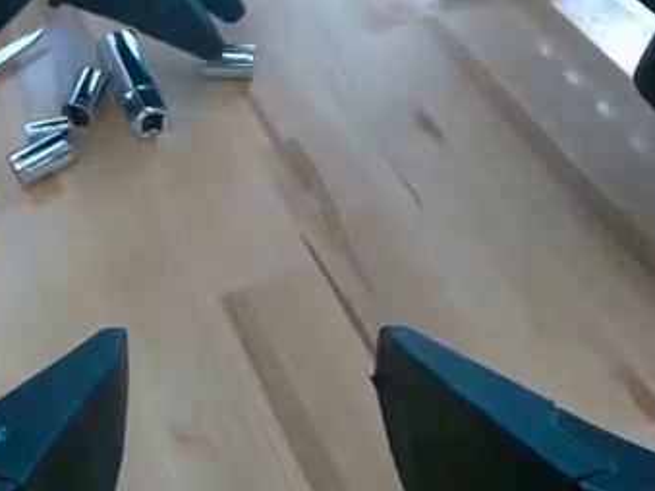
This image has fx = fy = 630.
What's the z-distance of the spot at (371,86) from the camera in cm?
I'd estimate 32.8 cm.
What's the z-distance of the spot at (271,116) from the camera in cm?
Looks like 31.1 cm.
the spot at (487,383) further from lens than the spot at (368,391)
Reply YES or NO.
NO
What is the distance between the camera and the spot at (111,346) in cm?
It's roughly 9.1 cm from the lens.
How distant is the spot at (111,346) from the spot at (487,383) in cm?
5.3 cm or so.
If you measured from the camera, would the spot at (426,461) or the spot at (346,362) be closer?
Closer: the spot at (426,461)
